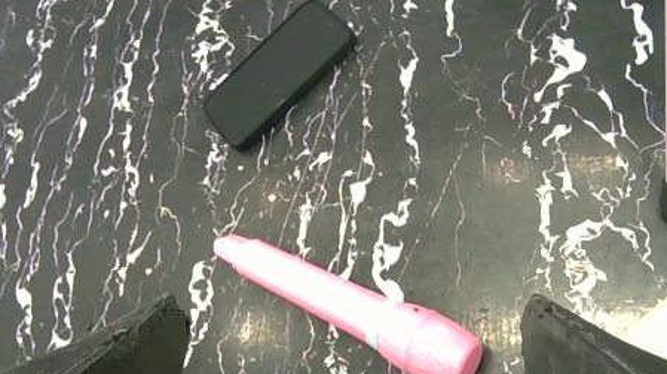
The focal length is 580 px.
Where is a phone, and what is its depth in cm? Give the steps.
Position in the image: (312, 40)
Endpoints: (219, 131), (338, 16)
Apparent span = sqrt((338 - 219)^2 + (131 - 16)^2) = 165 px
Real span: about 15.0 cm
Distance = focal length * real span / apparent span = 580 * 15.0 / 165 = 52.7 cm
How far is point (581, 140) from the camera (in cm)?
41.4
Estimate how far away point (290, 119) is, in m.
0.521
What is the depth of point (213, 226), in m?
0.517
